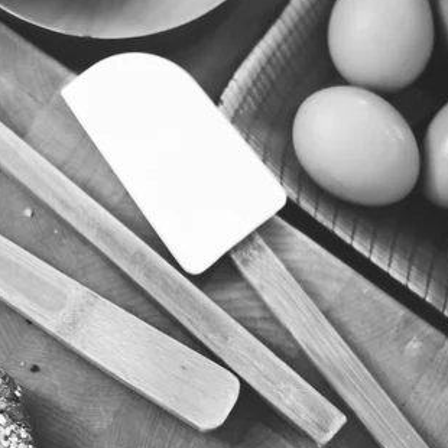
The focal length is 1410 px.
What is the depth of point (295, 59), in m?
0.615
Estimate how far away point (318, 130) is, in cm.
59.1
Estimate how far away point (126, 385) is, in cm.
59.7
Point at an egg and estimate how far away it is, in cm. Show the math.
Pixel: (356, 146)
Endpoints: (302, 103), (411, 188)
Span in the image = sqrt((411 - 302)^2 + (188 - 103)^2) = 138 px
Actual span: about 5.8 cm
Distance from the camera = focal length * actual span / span in the image = 1410 * 5.8 / 138 = 59.3 cm
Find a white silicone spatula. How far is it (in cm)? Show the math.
Pixel: (175, 156)
Endpoints: (97, 64), (244, 234)
Span in the image = sqrt((244 - 97)^2 + (234 - 64)^2) = 225 px
Actual span: about 9.6 cm
Distance from the camera = focal length * actual span / span in the image = 1410 * 9.6 / 225 = 60.2 cm
